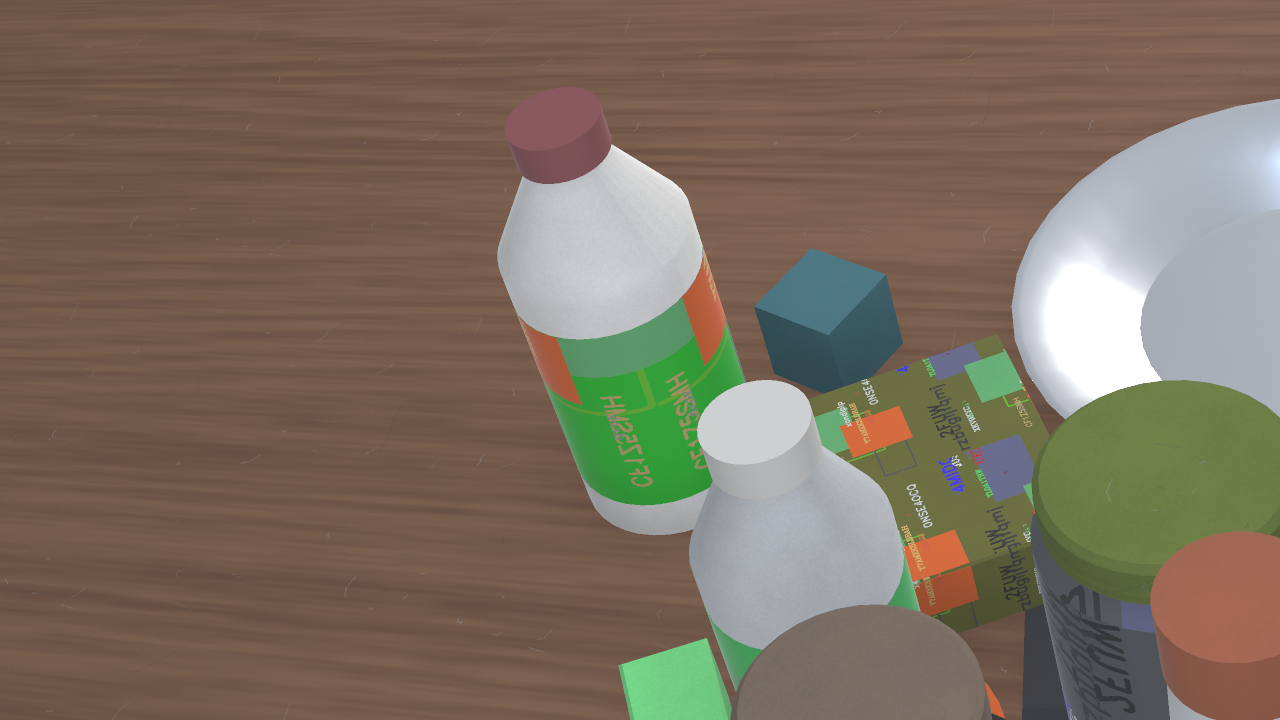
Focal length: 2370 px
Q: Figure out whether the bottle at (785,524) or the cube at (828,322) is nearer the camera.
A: the bottle
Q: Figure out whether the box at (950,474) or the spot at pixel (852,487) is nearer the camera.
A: the spot at pixel (852,487)
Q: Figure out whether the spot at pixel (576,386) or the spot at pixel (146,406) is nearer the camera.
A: the spot at pixel (576,386)
